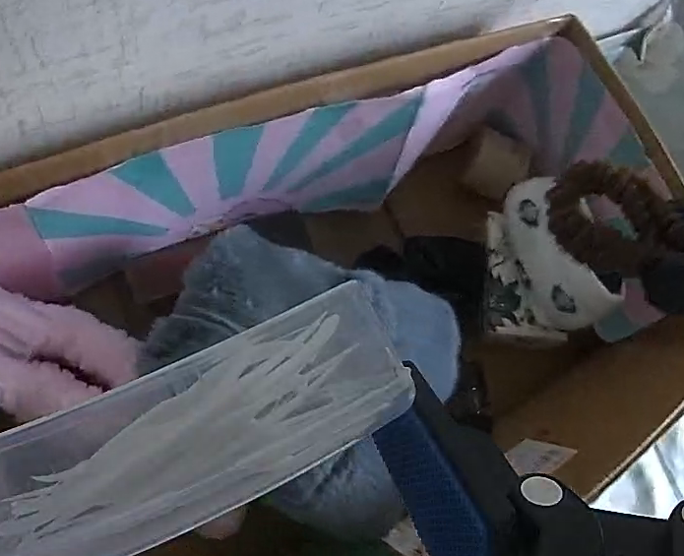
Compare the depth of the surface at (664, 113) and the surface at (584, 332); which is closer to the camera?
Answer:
The surface at (584, 332)
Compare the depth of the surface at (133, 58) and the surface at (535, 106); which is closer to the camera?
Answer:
The surface at (133, 58)
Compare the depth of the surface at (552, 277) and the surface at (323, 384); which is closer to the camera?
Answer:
The surface at (323, 384)
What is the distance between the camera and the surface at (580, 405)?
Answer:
Approx. 0.255 m
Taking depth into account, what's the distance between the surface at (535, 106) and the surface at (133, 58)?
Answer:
Approx. 0.205 m
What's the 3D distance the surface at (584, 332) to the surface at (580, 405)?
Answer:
Approx. 0.069 m
